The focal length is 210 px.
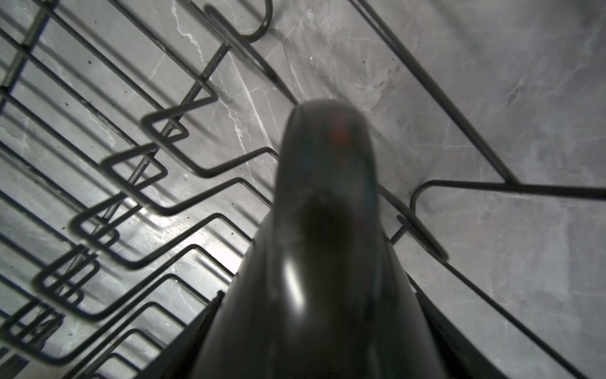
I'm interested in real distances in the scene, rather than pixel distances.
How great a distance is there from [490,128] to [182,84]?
0.209 m

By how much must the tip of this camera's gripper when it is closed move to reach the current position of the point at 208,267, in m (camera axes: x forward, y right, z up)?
(0.067, -0.082, -0.011)

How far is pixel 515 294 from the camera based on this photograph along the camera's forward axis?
0.175 m

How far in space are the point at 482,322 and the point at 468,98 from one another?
172 mm

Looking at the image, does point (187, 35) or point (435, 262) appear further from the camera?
point (435, 262)

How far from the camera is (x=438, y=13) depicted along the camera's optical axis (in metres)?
0.134

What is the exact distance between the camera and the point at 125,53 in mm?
132

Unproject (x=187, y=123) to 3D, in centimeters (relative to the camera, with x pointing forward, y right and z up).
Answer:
(14.1, -8.6, 3.7)

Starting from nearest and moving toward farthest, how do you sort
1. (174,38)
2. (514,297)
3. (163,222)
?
(174,38)
(163,222)
(514,297)

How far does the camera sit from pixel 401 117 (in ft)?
0.476

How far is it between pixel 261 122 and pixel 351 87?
6.4 centimetres

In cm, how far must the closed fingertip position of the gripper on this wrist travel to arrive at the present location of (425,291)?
12.2

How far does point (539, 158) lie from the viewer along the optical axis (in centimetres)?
15.4

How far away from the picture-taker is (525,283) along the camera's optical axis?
173 millimetres

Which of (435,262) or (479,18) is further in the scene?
(435,262)

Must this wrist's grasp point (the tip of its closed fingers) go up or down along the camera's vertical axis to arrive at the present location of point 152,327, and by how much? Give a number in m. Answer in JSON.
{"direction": "down", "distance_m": 0.059}

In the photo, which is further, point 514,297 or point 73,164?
point 514,297

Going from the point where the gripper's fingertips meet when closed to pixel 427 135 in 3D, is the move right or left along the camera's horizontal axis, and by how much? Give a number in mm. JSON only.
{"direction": "right", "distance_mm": 78}

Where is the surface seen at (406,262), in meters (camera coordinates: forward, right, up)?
(0.166, 0.069, -0.058)

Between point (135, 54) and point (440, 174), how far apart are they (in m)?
0.215

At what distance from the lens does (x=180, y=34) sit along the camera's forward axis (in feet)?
0.430

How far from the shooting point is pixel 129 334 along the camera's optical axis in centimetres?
17.1

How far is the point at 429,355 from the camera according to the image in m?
0.065

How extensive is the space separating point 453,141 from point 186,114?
0.598 feet

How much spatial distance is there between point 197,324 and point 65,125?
16.4cm

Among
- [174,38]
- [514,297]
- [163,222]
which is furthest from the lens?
[514,297]

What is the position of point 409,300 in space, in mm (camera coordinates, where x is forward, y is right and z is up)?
(77, 33, -40)
